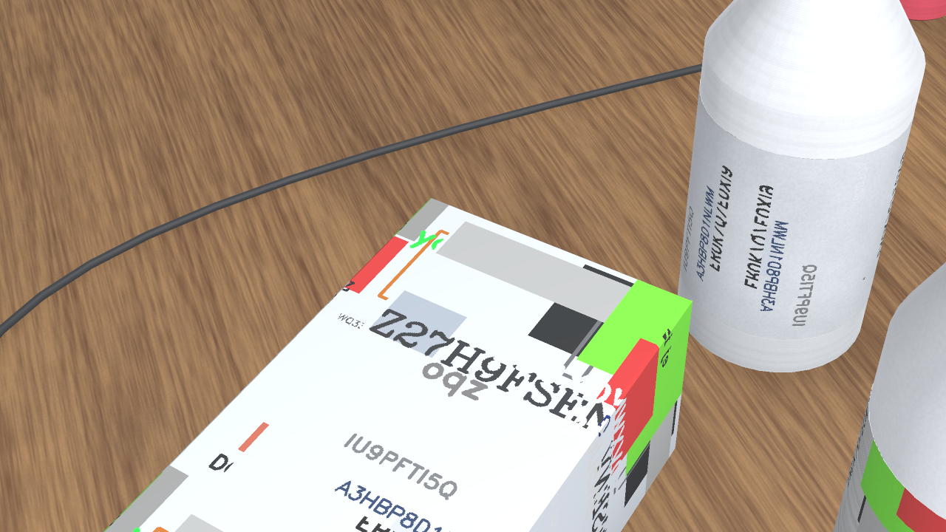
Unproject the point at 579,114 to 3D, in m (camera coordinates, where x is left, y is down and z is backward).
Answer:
(-0.041, -0.059, -0.509)

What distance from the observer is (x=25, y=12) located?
575 millimetres

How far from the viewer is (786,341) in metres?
0.40

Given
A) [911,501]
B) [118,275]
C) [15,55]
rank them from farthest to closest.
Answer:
[15,55], [118,275], [911,501]

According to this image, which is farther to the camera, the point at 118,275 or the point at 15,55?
the point at 15,55

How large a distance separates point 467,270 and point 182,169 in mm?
177

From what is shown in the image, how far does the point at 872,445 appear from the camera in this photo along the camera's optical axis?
25.7 cm

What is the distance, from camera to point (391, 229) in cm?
46.4

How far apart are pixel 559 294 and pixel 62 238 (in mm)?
206

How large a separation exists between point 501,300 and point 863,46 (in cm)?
11.4

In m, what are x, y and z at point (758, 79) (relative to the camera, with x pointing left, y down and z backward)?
(-0.075, -0.049, -0.346)

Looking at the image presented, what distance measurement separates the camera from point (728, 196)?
14.72 inches

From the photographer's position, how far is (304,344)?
339 mm

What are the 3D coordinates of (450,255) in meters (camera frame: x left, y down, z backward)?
(0.006, -0.003, -0.361)

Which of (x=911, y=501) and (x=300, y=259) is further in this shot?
(x=300, y=259)

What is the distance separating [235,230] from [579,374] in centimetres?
18.2

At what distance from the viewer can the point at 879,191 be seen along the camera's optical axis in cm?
36.8

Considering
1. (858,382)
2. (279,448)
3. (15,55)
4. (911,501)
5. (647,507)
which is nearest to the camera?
(911,501)

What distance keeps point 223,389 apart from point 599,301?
0.436ft

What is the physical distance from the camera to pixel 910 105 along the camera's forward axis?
0.35 meters

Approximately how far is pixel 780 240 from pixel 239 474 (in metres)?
0.17

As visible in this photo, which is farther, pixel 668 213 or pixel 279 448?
pixel 668 213

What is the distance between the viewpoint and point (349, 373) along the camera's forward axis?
0.33 meters
